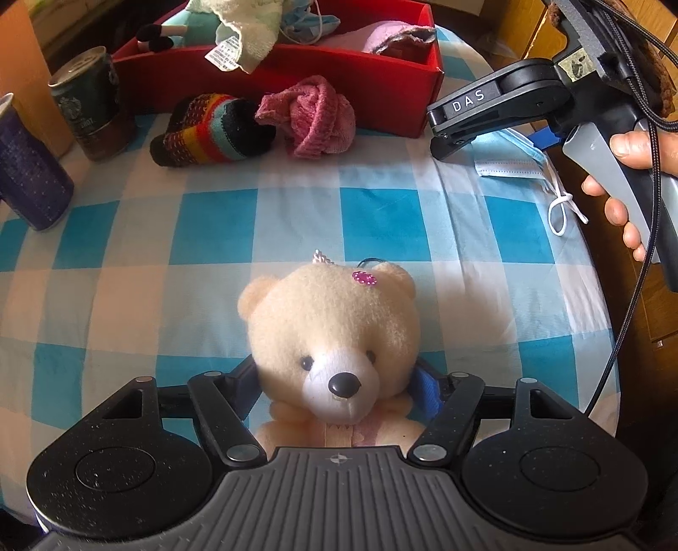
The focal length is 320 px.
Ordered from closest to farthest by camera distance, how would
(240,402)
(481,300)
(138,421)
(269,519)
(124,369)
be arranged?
(269,519)
(138,421)
(240,402)
(124,369)
(481,300)

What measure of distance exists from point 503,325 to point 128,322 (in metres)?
0.23

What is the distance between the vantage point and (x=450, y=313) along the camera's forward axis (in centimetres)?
17.7

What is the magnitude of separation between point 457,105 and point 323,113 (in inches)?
3.29

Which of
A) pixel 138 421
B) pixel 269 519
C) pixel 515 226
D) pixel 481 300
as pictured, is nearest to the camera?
pixel 269 519

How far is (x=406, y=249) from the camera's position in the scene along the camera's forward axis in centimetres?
19.0

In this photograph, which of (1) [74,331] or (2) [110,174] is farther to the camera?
(2) [110,174]

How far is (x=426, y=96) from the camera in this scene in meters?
0.19

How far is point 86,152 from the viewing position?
0.609 ft

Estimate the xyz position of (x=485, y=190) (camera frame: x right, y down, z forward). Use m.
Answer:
(0.113, -0.074, 0.216)

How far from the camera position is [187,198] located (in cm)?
19.2

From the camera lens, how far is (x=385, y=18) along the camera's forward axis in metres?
0.25

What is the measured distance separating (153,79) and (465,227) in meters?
0.28

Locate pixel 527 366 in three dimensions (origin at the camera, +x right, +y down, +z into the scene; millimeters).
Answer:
(118, 50, 168)

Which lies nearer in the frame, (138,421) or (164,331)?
(138,421)

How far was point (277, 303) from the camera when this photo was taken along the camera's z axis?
4.62 inches

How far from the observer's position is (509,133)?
8.21 inches

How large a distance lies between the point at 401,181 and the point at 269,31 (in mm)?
141

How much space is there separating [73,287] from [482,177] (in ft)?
1.02

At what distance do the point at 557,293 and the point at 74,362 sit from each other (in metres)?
0.33

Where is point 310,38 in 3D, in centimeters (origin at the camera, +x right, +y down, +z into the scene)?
(-2.5, -22.4, 22.1)

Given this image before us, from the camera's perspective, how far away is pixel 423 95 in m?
0.19
